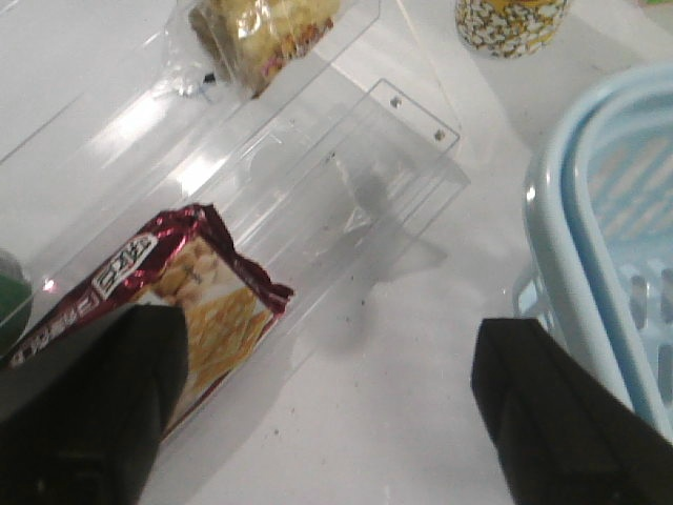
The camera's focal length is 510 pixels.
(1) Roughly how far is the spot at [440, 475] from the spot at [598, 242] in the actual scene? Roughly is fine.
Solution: Around 0.21 m
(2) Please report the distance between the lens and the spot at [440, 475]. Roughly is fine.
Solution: Around 0.33 m
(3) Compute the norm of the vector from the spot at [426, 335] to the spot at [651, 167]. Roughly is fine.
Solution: Around 0.17 m
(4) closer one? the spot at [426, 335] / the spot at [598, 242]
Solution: The spot at [598, 242]
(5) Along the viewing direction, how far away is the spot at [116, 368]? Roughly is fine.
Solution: Around 0.09 m
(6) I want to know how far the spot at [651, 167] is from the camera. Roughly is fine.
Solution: Around 0.26 m
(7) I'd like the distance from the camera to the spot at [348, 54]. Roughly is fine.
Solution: Around 0.45 m
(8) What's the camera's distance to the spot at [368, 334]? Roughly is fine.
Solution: Around 0.36 m
